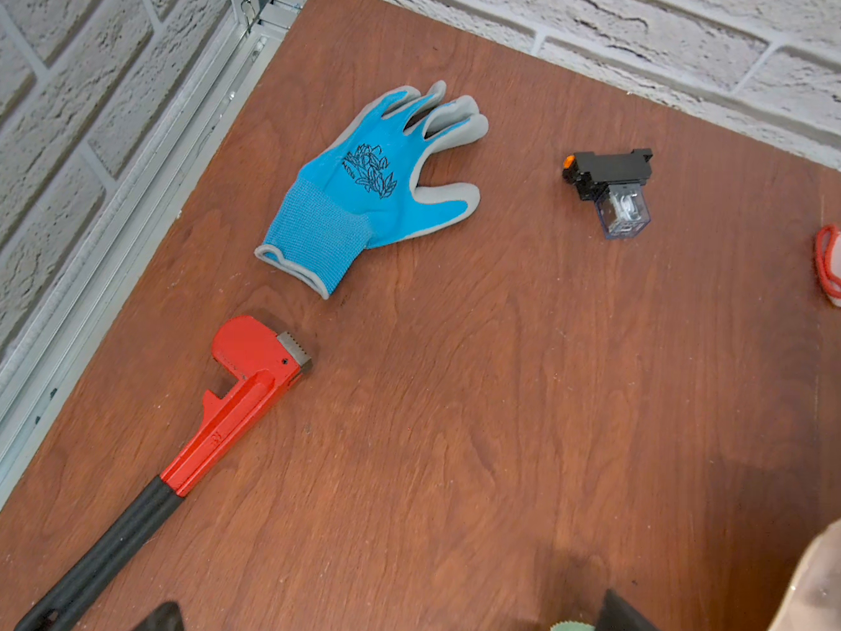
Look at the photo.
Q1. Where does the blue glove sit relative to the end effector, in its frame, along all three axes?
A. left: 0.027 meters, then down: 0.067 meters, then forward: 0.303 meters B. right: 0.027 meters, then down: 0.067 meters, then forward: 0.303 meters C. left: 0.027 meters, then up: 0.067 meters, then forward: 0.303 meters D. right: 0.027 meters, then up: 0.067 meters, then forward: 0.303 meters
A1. C. left: 0.027 meters, then up: 0.067 meters, then forward: 0.303 meters

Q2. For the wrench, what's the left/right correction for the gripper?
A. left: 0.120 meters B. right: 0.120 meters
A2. A. left: 0.120 meters

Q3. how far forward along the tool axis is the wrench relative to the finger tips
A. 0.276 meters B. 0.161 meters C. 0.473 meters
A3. B. 0.161 meters

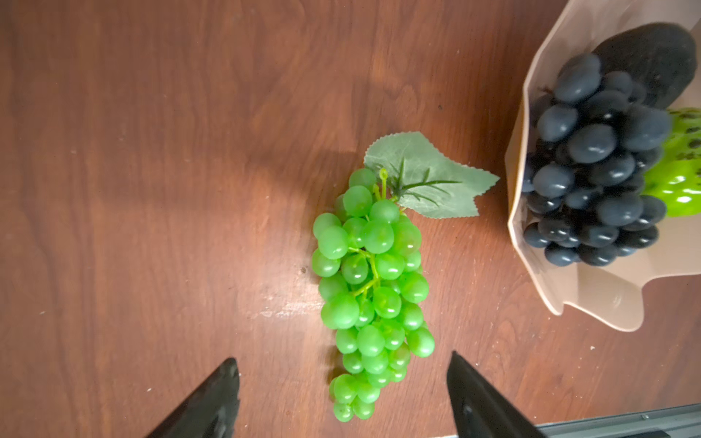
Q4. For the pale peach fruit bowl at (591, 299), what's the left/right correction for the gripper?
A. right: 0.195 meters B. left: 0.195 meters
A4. A. right: 0.195 meters

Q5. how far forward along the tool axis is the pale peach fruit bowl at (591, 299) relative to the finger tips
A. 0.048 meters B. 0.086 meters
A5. B. 0.086 meters

